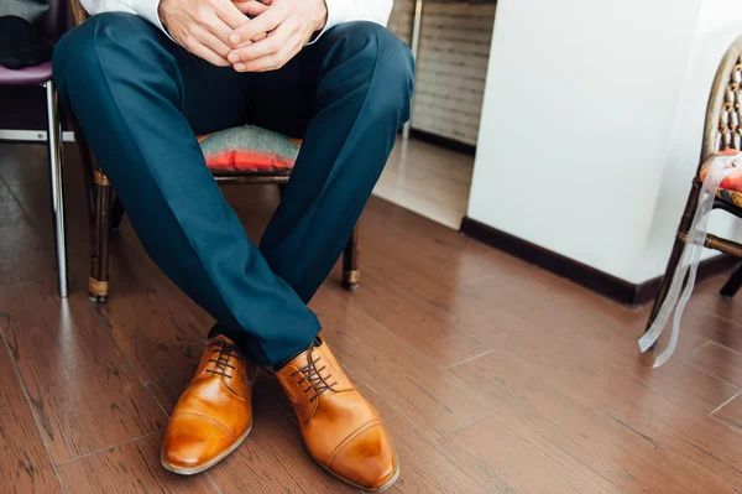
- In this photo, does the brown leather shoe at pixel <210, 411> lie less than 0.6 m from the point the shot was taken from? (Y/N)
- N
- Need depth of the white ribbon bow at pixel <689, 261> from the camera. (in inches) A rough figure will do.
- 67 in
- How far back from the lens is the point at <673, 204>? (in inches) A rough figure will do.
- 79 in
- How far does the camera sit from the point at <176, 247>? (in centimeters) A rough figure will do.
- 129 cm
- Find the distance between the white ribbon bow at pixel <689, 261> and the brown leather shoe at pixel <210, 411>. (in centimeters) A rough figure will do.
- 94 cm
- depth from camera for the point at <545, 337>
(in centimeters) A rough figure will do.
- 182 cm
